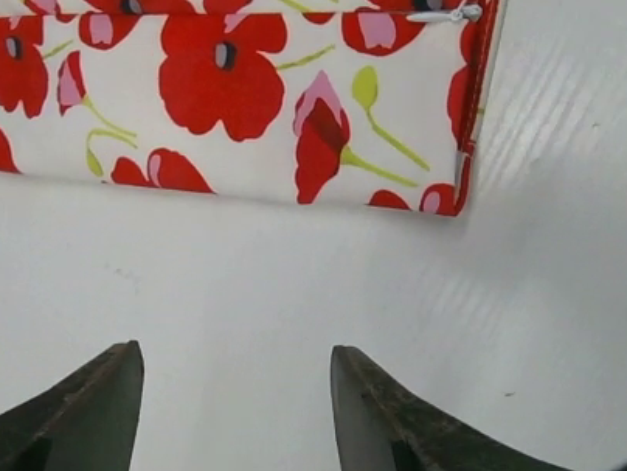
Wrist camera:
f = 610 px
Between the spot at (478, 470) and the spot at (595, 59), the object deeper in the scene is the spot at (595, 59).
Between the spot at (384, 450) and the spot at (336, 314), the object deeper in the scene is the spot at (336, 314).
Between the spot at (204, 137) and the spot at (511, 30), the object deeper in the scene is the spot at (204, 137).
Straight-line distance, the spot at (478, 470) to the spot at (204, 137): 8 in.
